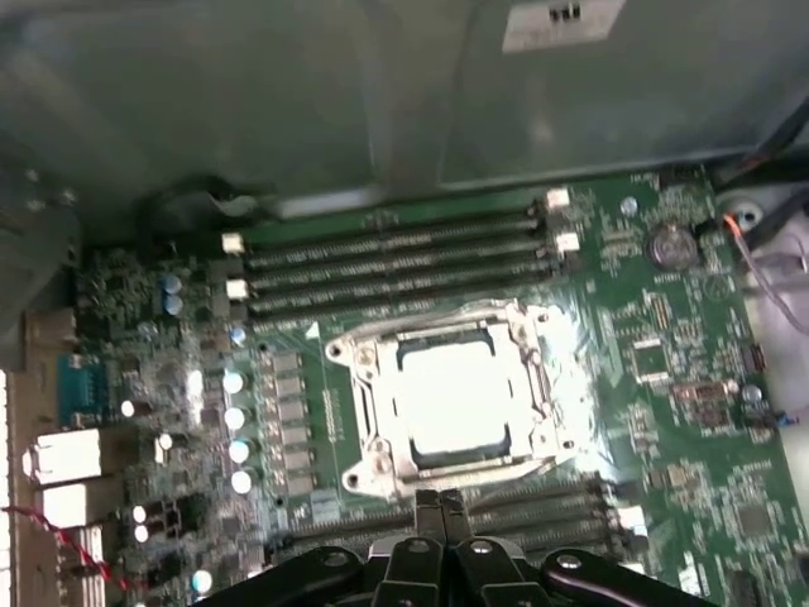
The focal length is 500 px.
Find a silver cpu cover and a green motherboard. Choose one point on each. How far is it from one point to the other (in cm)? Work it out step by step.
Silver cpu cover: pixel (453, 405), depth ≈ 21.1 cm
Green motherboard: pixel (540, 350), depth ≈ 22.3 cm
Gap in the image plane ≈ 4.6 cm
Depth gap = 22.3 − 21.1 = 1.2 cm
Total distance = √(gap in the image plane² + depth gap²) = √(4.6² + 1.2²) = 4.8 cm
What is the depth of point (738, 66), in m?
0.168
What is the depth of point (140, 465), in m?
0.211
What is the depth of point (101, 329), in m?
0.216
